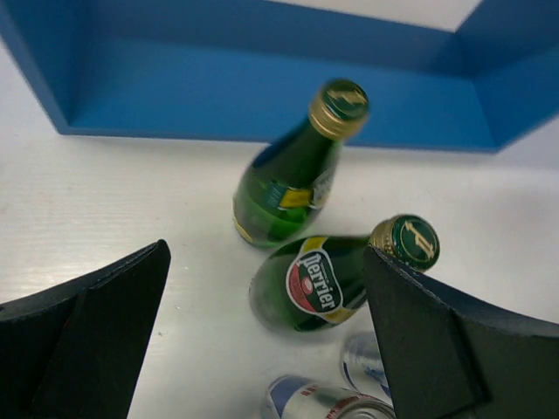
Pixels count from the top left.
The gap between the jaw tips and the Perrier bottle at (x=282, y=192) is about 7.7 centimetres.
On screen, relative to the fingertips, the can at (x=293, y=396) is lower.
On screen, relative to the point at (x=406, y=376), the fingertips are higher.
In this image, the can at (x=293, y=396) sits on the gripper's right.
